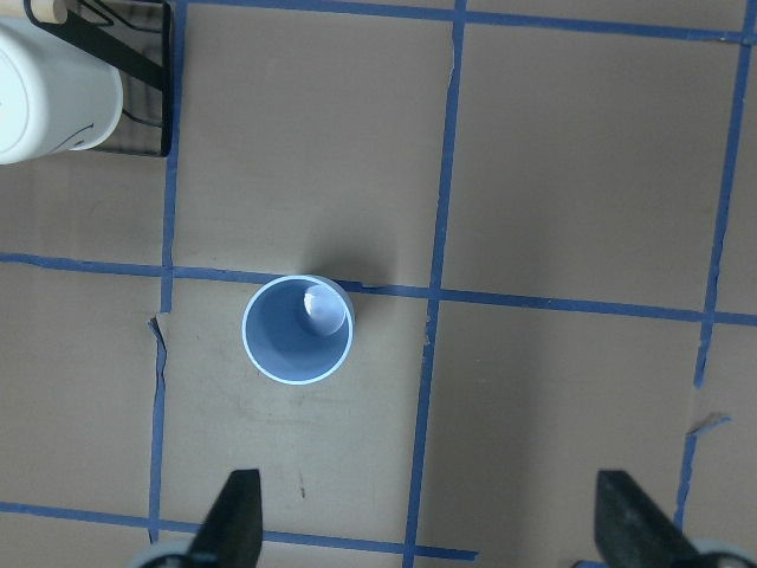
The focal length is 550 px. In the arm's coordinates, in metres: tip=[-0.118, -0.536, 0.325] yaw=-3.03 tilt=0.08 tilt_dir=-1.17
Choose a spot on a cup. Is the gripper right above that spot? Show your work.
Cup: pixel (298, 322)
Going straight down, the gripper lands at: (407, 337)
Error right in the image ≈ -0.097 m
Error up in the image ≈ 0.016 m
Image right, in the arm's axes = (cos(yaw), sin(yaw)) = (cos(-3.03), sin(-3.03)) = (-0.994, -0.111)
Image up, in the arm's axes = (-sin(yaw), cos(yaw)) = (0.111, -0.994)
Move = error right · image right + error up · image up = -0.097 · (-0.994, -0.111) + 0.016 · (0.111, -0.994) = (0.098, -0.005) m
Target = tip + move = (-0.118, -0.536) + (0.098, -0.005) = (-0.020, -0.541) m
Distance to move = √(0.098² + (-0.005)²) = 0.098 m
Lined up (within 0.02 m)? 0.098 ≥ 0.02, so no
